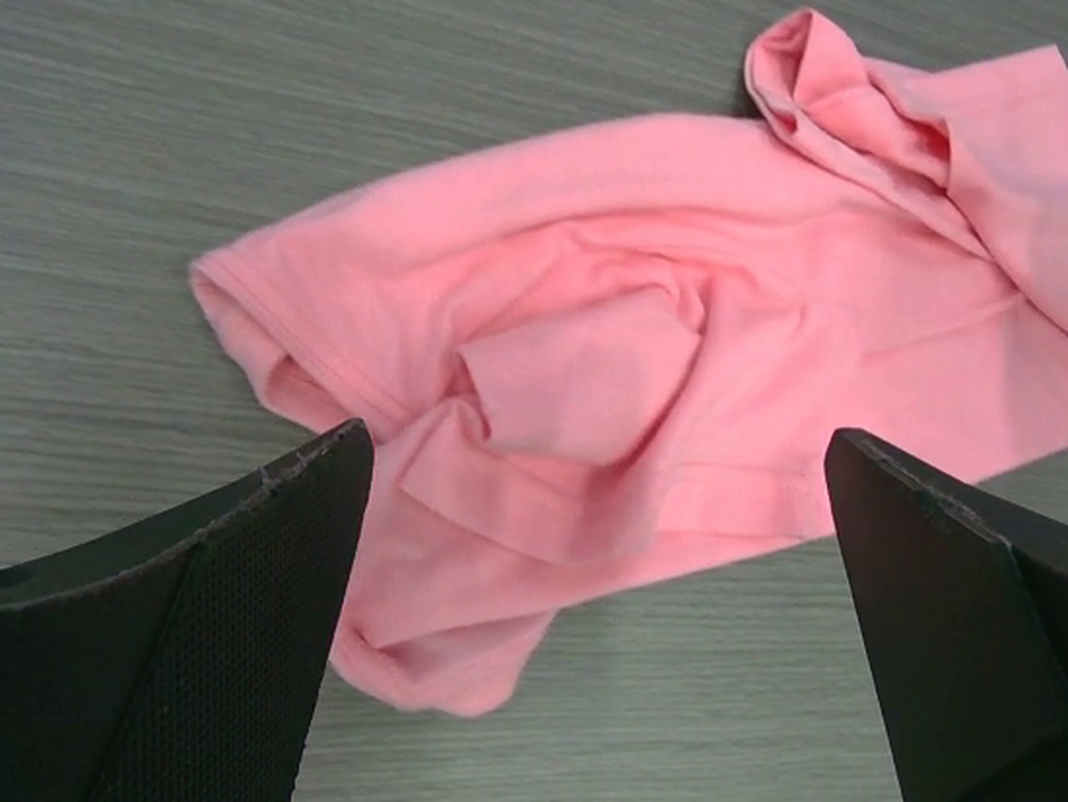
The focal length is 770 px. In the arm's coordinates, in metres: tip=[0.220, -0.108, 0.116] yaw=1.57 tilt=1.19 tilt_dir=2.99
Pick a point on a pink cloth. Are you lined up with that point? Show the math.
Pink cloth: pixel (602, 338)
Where the gripper would land if lowered straight down: (513, 488)
Gap right in the picture ~ 0.026 m
Gap up in the picture ~ 0.048 m
Picture right, in the arm's axes = (cos(yaw), sin(yaw)) = (cos(1.57), sin(1.57)) = (0.001, 1.000)
Picture up, in the arm's axes = (-sin(yaw), cos(yaw)) = (-1.000, 0.001)
Move = gap right * picture right + gap up * picture up = 0.026 * (0.001, 1.000) + 0.048 * (-1.000, 0.001) = (-0.048, 0.026) m
New position = tip + move = (0.220, -0.108) + (-0.048, 0.026) = (0.172, -0.082) m
Distance to move = sqrt((-0.048)**2 + 0.026**2) = 0.055 m
Lined up (within 0.02 m)? 0.055 >= 0.02, so no
